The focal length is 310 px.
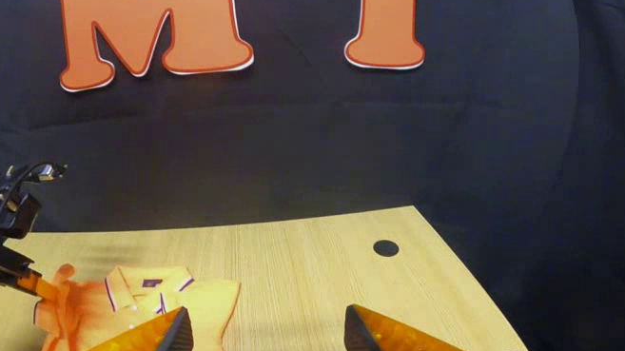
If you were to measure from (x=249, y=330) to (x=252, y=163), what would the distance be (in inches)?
13.28

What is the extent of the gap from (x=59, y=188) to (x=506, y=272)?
1255 millimetres

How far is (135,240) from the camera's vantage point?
58.1cm

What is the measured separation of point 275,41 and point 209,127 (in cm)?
20.3

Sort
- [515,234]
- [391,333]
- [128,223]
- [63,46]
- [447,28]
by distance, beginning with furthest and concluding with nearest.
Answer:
[515,234] > [128,223] > [447,28] > [63,46] > [391,333]

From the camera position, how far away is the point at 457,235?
79.8 centimetres

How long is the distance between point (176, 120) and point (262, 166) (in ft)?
0.618

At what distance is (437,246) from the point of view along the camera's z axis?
0.585 meters

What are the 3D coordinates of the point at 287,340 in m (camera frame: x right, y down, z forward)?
(-0.027, 0.275, 0.390)

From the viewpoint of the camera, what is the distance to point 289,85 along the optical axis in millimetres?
486

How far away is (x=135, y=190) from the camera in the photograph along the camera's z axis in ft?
1.796

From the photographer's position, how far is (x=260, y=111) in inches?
19.84

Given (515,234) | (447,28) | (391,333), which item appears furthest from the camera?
(515,234)

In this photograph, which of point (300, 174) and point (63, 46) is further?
point (300, 174)

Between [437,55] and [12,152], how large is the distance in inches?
35.28

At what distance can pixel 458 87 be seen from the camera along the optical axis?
0.540 meters

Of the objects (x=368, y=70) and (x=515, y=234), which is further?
(x=515, y=234)

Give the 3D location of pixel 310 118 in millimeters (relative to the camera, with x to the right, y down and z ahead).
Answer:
(-1, -114, 530)

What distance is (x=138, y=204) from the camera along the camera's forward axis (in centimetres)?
56.9

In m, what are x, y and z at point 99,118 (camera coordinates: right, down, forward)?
(-0.375, -0.122, 0.440)

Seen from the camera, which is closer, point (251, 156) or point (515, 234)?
point (251, 156)

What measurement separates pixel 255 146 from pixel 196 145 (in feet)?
0.354

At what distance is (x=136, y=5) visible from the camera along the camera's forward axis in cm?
34.4
